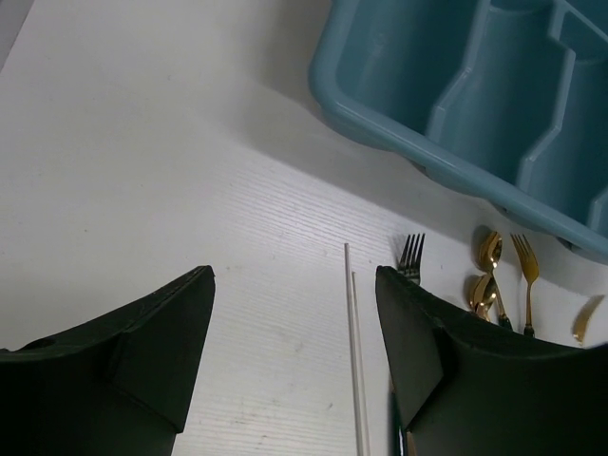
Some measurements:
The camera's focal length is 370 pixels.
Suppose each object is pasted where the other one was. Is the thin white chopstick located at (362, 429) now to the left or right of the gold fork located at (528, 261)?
Right.

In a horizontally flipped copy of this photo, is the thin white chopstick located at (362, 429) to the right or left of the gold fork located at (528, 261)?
Right.

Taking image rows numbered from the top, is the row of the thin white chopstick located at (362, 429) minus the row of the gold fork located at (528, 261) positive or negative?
Positive.

